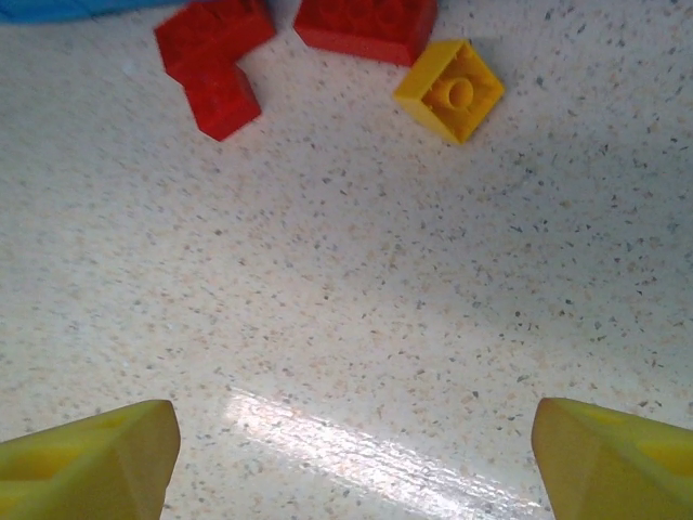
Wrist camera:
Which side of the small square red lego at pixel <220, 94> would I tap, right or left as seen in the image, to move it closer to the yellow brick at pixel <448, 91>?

left

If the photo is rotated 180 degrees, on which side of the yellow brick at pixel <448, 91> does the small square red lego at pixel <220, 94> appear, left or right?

right

